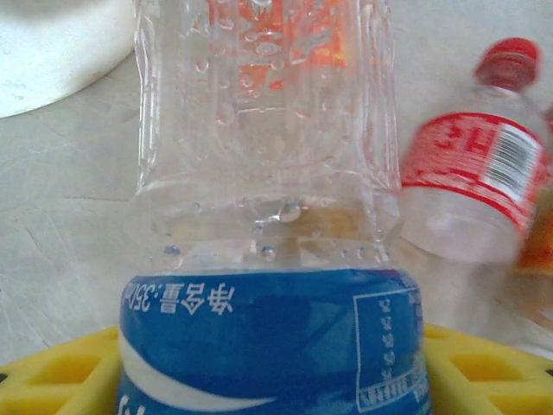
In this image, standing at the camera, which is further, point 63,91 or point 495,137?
point 63,91

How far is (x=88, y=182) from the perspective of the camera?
163 mm

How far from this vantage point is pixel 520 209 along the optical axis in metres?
0.135

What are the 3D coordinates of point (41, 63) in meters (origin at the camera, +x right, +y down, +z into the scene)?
(-0.099, -0.062, 0.144)

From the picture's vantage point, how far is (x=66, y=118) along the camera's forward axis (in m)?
0.170

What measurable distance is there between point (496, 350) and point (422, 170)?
0.097 m

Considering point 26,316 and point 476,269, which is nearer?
point 26,316

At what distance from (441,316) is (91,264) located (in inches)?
7.05

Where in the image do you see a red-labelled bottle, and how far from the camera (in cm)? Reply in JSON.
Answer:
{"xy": [471, 169], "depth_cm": 14.1}

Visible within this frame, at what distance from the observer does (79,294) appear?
0.150 m

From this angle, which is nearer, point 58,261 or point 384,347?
point 384,347

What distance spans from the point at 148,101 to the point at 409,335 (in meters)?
0.169

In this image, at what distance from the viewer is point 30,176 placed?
0.159 m

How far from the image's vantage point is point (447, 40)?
240 millimetres

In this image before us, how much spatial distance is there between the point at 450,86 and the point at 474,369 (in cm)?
21.6

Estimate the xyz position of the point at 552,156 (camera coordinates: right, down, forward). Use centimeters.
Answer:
(12.7, -2.3, 15.2)

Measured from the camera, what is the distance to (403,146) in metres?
0.206

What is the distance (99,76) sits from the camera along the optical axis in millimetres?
177
